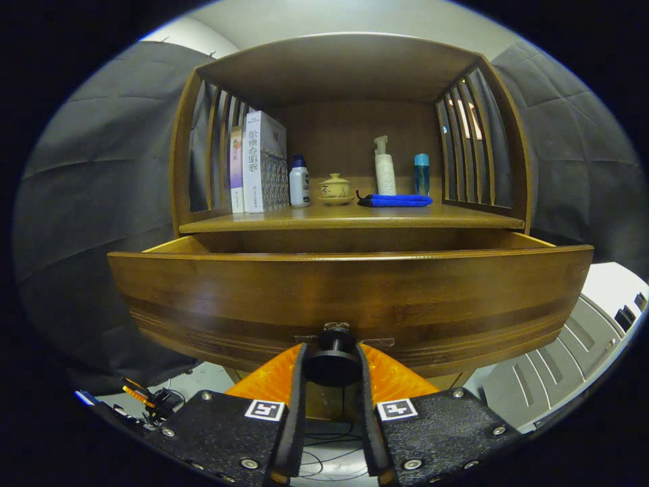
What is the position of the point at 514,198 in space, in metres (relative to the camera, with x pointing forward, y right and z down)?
(0.232, 0.283, -0.082)

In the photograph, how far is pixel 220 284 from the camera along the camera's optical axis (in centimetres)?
15.6

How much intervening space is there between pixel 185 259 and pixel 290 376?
0.133 metres

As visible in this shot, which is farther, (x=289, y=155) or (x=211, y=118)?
(x=289, y=155)

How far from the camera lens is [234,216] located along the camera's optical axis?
0.373 m

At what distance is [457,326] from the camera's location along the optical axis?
142 mm

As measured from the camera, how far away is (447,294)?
0.448ft

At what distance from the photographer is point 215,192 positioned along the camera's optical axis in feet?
1.344

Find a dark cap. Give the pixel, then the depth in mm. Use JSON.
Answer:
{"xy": [299, 161], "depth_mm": 463}

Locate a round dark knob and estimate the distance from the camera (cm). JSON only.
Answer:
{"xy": [332, 365], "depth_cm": 11.1}

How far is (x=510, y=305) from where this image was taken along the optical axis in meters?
0.131

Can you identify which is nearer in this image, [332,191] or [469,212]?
[469,212]

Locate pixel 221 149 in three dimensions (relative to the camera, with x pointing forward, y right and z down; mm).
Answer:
(406, -225, -236)

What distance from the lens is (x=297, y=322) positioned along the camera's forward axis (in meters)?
0.155

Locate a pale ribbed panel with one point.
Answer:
[568, 358]

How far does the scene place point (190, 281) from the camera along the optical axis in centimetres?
16.1

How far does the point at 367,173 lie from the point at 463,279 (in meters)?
0.500

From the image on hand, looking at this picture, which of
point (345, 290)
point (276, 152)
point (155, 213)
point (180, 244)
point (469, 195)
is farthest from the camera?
point (155, 213)

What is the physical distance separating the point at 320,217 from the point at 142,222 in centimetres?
79.8

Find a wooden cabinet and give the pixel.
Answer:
(351, 74)

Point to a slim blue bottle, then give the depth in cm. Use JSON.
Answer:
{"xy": [422, 173], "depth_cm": 45.9}

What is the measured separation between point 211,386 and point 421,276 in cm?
95.4

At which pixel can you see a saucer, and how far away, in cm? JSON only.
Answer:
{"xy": [337, 201], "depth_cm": 48.4}
